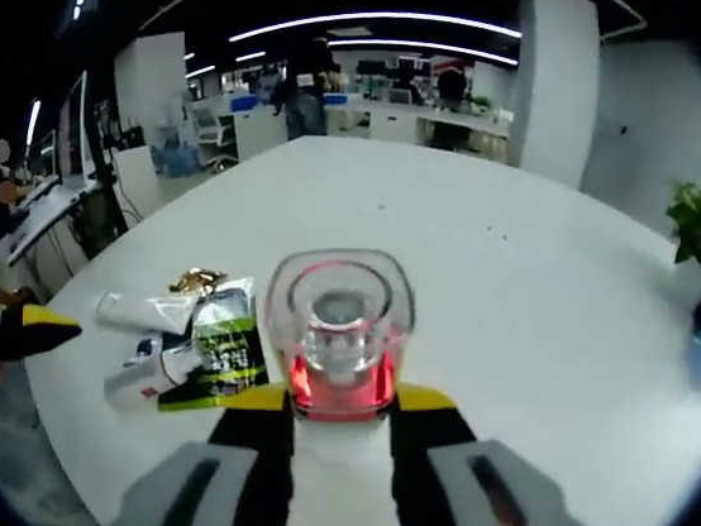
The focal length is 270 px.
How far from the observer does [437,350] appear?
0.775ft

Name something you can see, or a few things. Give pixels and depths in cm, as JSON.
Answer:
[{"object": "white tube", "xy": [144, 309], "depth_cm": 23.3}]

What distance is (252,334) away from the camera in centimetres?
24.5

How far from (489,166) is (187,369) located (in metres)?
0.941

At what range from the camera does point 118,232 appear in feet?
1.719

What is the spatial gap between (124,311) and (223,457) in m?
0.294

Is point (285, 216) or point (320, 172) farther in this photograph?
point (320, 172)

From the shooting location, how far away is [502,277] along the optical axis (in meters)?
0.320

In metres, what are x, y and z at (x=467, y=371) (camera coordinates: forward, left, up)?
(0.217, -0.110, -0.101)

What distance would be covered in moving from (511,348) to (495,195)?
0.446 meters

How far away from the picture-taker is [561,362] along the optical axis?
0.208 metres

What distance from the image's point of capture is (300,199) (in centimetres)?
49.7

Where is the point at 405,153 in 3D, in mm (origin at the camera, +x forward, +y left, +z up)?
(789, -177, 351)

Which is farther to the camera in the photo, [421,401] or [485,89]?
[485,89]

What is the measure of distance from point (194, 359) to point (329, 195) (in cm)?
39.6

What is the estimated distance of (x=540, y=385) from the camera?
19.3 centimetres

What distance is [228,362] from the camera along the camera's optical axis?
0.218m

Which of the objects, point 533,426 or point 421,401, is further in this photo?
point 533,426
